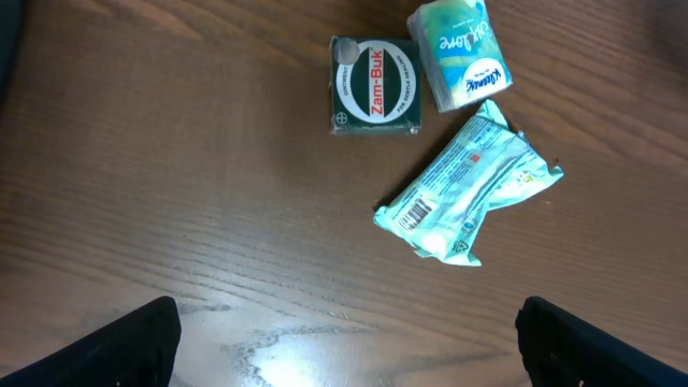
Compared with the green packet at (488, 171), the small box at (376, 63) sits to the left in the photo.
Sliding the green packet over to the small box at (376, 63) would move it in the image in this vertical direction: up.
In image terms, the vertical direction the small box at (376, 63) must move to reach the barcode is down.
